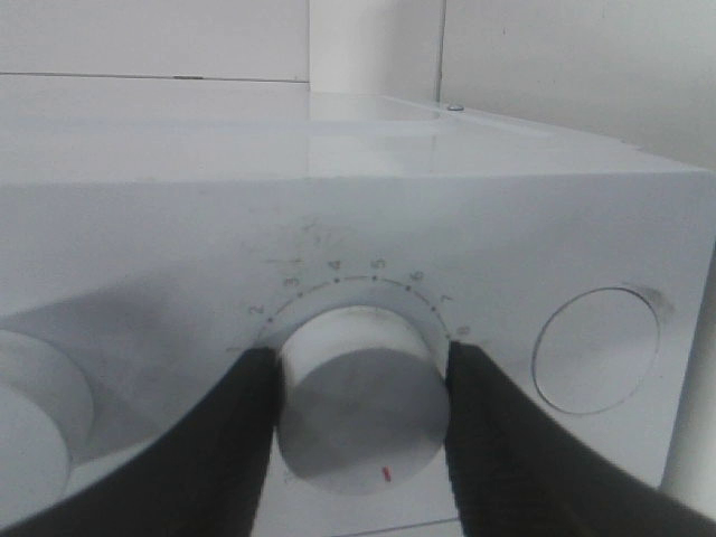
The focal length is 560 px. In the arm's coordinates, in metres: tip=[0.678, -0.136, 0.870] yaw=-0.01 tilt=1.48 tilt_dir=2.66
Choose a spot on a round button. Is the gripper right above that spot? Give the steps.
Round button: at (597, 346)
Where the gripper would land: (359, 393)
Gap right in the picture ≈ -0.008 m (measured in the arm's xy plane; from this camera angle, the point appears right of the landing spot)
Gap up in the picture ≈ 0.009 m
Picture right, in the arm's axes = (cos(yaw), sin(yaw)) = (cos(-0.01), sin(-0.01)) = (1.000, -0.010)
Picture up, in the arm's axes = (-sin(yaw), cos(yaw)) = (0.010, 1.000)
Move = gap right × picture right + gap up × picture up = -0.008 × (1.000, -0.010) + 0.009 × (0.010, 1.000) = (-0.008, 0.009) m
Target = tip + move = (0.678, -0.136) + (-0.008, 0.009) = (0.670, -0.127) m
Length of the move = √((-0.008)² + 0.009²) = 0.012 m
Lined up (within 0.02 m)? 0.012 < 0.02, so yes
